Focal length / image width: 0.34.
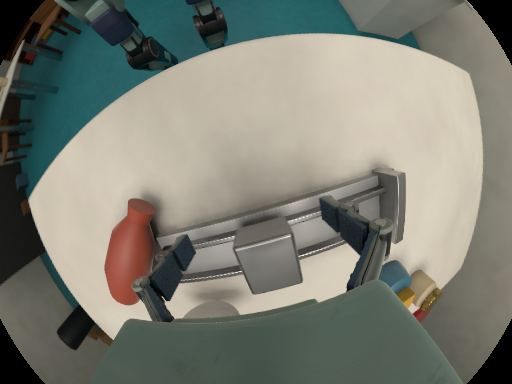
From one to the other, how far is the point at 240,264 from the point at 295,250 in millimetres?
55

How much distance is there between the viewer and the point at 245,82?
179 mm

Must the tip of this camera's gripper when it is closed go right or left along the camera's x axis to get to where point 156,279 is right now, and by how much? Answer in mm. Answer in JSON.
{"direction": "left", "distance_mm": 69}

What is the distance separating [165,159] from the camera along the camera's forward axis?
0.650 feet

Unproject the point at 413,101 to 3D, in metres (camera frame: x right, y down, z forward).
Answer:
(0.275, -0.158, 0.179)

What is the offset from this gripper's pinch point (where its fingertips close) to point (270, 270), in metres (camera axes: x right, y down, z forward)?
(0.016, 0.043, -0.006)

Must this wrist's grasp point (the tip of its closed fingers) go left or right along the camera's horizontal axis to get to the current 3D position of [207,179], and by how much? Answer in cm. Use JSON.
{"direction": "left", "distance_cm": 5.8}

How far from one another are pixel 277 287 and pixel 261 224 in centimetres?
7.3

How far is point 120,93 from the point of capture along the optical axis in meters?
0.788

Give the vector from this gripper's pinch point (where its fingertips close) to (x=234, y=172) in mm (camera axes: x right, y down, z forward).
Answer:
(-24, -59, 38)

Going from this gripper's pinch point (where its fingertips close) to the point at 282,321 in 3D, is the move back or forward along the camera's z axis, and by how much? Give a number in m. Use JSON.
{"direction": "back", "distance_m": 0.131}

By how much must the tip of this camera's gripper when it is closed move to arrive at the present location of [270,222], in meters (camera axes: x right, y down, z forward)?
(0.018, -0.003, 0.019)

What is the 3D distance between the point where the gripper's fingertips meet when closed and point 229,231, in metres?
0.052

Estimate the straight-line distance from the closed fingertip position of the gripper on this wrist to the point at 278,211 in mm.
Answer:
47

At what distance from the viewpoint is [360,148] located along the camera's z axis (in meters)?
0.200

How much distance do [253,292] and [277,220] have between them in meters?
0.086

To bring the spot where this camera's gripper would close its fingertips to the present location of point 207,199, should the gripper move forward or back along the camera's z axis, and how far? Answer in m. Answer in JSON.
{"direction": "forward", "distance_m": 0.045}

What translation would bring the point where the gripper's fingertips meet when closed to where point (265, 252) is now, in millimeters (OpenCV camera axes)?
(11, 21, -11)

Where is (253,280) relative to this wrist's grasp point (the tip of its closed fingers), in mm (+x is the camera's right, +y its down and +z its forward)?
(-1, 56, -3)

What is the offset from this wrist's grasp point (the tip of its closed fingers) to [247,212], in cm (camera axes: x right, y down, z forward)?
(-0.8, -1.1, 4.1)
